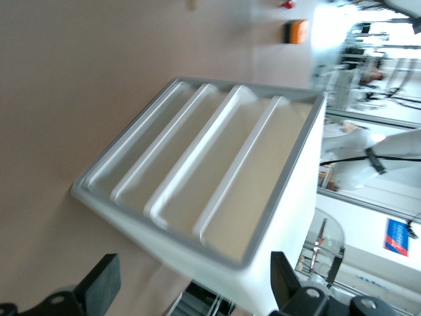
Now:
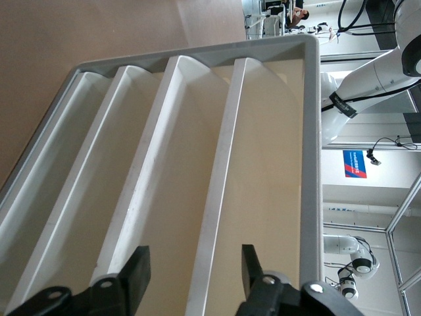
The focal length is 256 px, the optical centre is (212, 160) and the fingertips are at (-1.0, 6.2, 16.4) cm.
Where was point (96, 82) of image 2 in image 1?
[185, 89]
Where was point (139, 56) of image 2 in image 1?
[217, 79]
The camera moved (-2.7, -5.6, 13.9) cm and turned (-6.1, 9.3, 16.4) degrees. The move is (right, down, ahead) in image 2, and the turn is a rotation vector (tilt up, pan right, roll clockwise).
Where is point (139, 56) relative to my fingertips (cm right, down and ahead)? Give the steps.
Match in image 1: (217, 79)
Lens distortion: small
Corrected for the turn = (217, 79) rotated by (6.1, -9.3, -16.4) degrees = (146, 55)
Parallax in x = 146 - 139 = 7 px, too small to triangulate
Depth by eye ≈ 27.8 cm
Right of the camera ≈ -8.0 cm
Down from the camera ≈ -11.5 cm
From the fingertips = (right, down, depth) - fingertips = (-8.0, -11.5, 27.8) - (-1.0, 6.2, 16.4) = (-7.0, -17.7, 11.4) cm
Between the fingers? no
